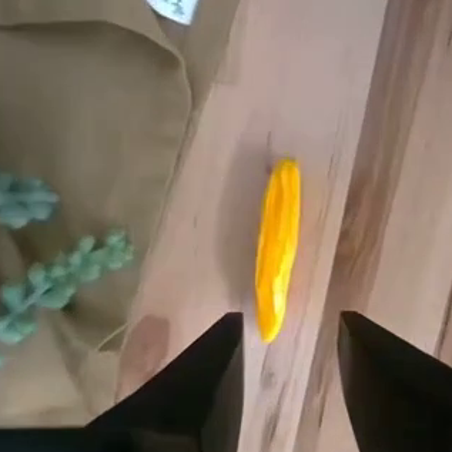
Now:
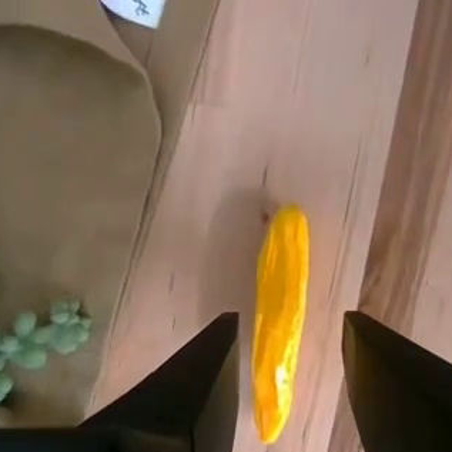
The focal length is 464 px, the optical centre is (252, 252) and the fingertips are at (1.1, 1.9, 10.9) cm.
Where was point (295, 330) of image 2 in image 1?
[289, 251]
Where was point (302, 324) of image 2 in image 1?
[295, 248]
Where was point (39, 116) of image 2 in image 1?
[100, 90]
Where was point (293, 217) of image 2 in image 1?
[287, 166]
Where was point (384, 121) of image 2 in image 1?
[359, 99]
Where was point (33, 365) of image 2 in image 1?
[90, 278]
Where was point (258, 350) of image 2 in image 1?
[261, 265]
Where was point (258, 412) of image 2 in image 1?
[259, 317]
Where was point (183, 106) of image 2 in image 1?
[208, 84]
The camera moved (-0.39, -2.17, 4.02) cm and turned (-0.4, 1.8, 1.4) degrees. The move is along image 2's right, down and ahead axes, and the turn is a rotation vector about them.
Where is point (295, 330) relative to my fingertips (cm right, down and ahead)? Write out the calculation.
Match in image 1: (289, 251)
Lens distortion: small
Corrected for the turn = (289, 251) rotated by (0.4, -1.8, -1.4) degrees = (274, 247)
Parallax in y = 247 - 330 = -83 px
Pixels from centre = 247 - 252 = -5 px
Depth = (focal length · move down - pixels from centre · move ahead) / parallax = (464 · (-2.17) - (-5) · 4.02) / (-83) = (-1006.88 - (-20.1)) / (-83) = -986.78 / (-83) = 11.9 cm
Right of the camera = (x - centre x) · depth / focal length = (295 - 252) · 11.9 / 464 = 1.1 cm
Down from the camera = (y - centre y) · depth / focal length = (330 - 252) · 11.9 / 464 = 2.0 cm
From the fingertips = (right, down, depth) - fingertips = (1.1, 2.0, 11.9) - (1.1, 1.9, 10.9) = (0.0, 0.1, 1.0) cm
Is that point where the fingertips would close? maybe
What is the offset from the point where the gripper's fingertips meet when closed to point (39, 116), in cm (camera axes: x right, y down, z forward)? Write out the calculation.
Match in image 1: (100, 90)
Lens distortion: small
Corrected for the turn = (100, 90) rotated by (0.4, -1.8, -1.4) degrees = (79, 89)
Parallax in x = 79 - 39 = 40 px
Pixels from centre = 79 - 252 = -173 px
Depth = (focal length · move right - pixels from centre · move ahead) / parallax = (464 · (-0.39) - (-173) · 4.02) / 40 = (-180.96 - (-695.46)) / 40 = 514.5 / 40 = 12.9 cm
Right of the camera = (x - centre x) · depth / focal length = (39 - 252) · 12.9 / 464 = -5.9 cm
Down from the camera = (y - centre y) · depth / focal length = (116 - 252) · 12.9 / 464 = -3.8 cm
From the fingertips = (right, down, depth) - fingertips = (-5.9, -3.8, 12.9) - (1.1, 1.9, 10.9) = (-7.0, -5.7, 2.0) cm
Is that point where the fingertips would close? no
